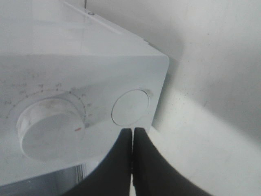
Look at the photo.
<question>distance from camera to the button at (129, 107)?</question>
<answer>~16.4 centimeters.</answer>
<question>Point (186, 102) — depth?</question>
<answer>~17.4 centimeters.</answer>
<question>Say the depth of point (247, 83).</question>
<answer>~12.9 centimeters.</answer>
